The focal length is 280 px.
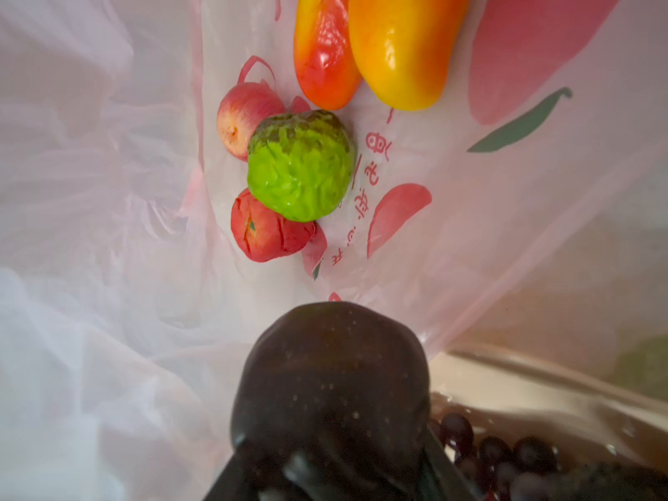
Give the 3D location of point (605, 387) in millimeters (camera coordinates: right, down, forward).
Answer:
(119, 56, 118)

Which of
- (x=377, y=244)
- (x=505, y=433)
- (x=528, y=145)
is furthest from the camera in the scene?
(x=377, y=244)

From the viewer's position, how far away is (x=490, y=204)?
0.462 ft

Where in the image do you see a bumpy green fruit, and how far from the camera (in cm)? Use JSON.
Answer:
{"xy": [299, 167], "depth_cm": 18.5}

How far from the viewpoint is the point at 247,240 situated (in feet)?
0.83

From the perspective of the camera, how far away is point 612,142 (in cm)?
10.3

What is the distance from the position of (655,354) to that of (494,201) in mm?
82

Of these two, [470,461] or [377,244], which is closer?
[470,461]

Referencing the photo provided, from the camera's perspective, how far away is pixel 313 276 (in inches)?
11.71

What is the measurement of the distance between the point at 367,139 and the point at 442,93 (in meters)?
0.06

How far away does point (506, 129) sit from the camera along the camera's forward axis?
5.06 inches

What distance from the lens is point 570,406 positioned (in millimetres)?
124

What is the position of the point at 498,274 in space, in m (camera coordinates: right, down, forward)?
(0.086, 0.012, 0.145)

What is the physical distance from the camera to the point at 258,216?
9.55 inches

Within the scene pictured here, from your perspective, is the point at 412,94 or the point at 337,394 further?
the point at 412,94

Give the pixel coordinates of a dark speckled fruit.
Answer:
(333, 368)

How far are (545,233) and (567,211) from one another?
1.2 cm

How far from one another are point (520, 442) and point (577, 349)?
54 mm

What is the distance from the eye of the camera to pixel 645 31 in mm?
92
